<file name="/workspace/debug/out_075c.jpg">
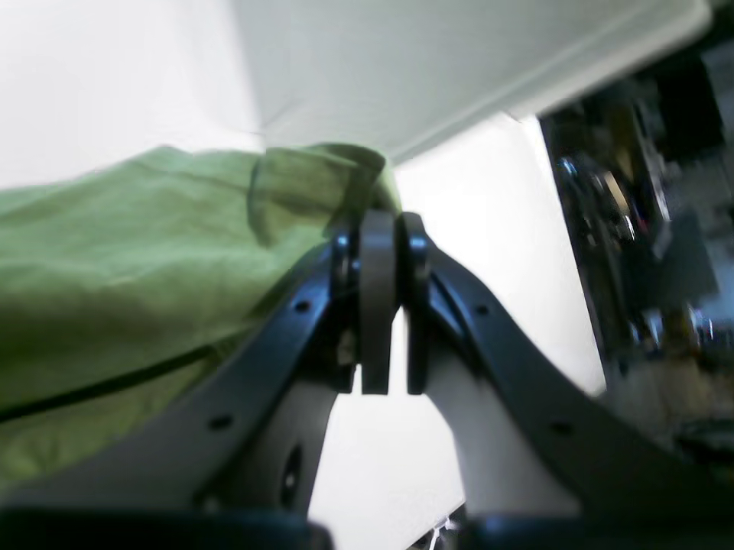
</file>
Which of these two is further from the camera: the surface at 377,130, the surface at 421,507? surface at 421,507
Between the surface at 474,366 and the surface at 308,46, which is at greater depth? surface at 308,46
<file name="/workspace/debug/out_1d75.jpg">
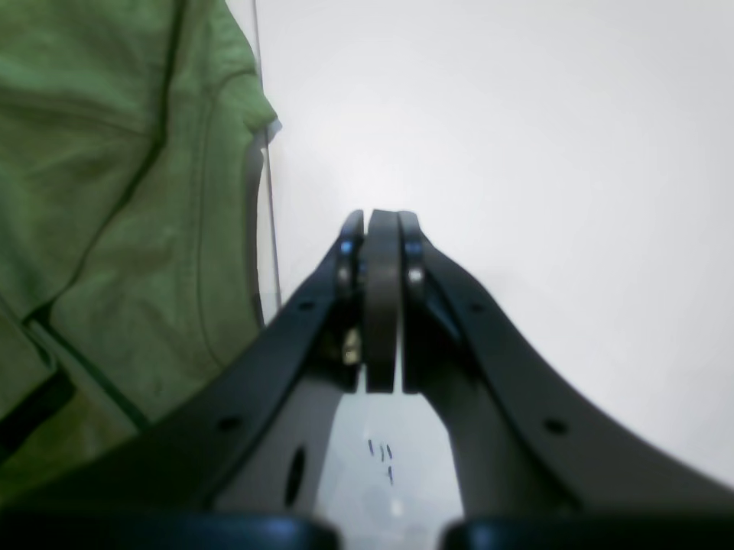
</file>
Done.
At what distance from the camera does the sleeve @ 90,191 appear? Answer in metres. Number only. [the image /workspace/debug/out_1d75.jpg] 0.16
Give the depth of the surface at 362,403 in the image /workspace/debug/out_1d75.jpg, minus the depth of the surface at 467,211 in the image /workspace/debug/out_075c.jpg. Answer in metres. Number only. -0.66
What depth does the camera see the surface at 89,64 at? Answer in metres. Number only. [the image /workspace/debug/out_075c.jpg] 0.38
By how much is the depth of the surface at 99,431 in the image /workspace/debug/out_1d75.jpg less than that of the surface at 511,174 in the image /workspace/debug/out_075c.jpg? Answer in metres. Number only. 0.88
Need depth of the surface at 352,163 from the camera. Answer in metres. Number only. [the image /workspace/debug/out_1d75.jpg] 0.16
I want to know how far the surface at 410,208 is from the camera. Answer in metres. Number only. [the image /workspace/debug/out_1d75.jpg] 0.16
